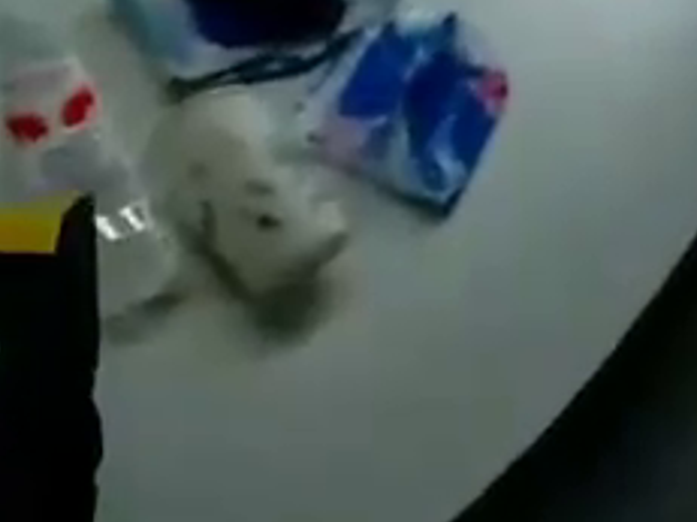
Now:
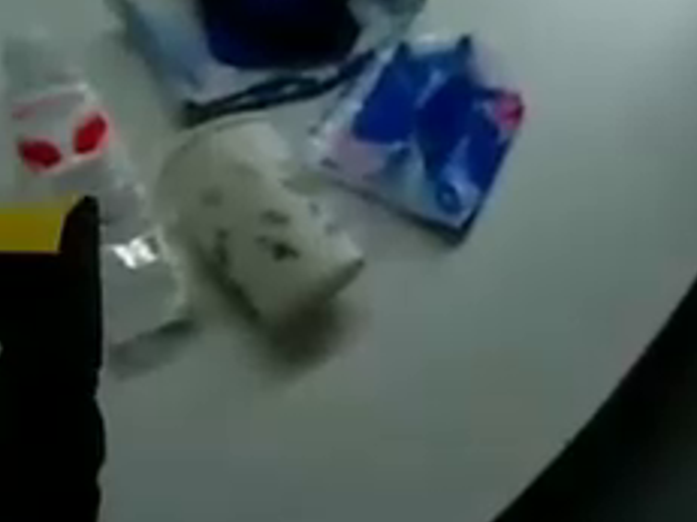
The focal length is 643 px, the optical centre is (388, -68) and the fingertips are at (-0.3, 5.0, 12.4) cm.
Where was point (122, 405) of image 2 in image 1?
[114, 385]
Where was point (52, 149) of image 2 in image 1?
[40, 122]
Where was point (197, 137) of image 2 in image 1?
[183, 111]
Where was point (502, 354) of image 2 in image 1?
[487, 329]
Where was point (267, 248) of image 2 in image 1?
[251, 219]
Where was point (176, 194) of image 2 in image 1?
[163, 167]
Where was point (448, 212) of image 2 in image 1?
[433, 188]
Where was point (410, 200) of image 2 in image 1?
[395, 176]
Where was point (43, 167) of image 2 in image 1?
[30, 140]
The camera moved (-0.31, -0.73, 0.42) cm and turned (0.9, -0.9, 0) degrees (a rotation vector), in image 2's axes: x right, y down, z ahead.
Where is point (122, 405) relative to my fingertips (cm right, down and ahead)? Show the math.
In image 1: (114, 385)
Lens distortion: too large to triangulate
Depth by eye ≈ 19.3 cm
Right of the camera ≈ -10.9 cm
Down from the camera ≈ 19.4 cm
Offset = (right, down, depth) - fingertips = (-10.9, 19.4, 19.3) - (-0.3, 5.0, 12.4) = (-10.6, 14.4, 6.9) cm
Would closing now pinch that exact spot? no
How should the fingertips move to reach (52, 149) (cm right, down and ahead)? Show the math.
In image 1: (40, 122)
Lens distortion: too large to triangulate
Depth by eye ≈ 24.1 cm
Right of the camera ≈ -14.6 cm
Down from the camera ≈ 9.4 cm
Offset = (right, down, depth) - fingertips = (-14.6, 9.4, 24.1) - (-0.3, 5.0, 12.4) = (-14.3, 4.4, 11.7) cm
Would closing now pinch that exact spot? no
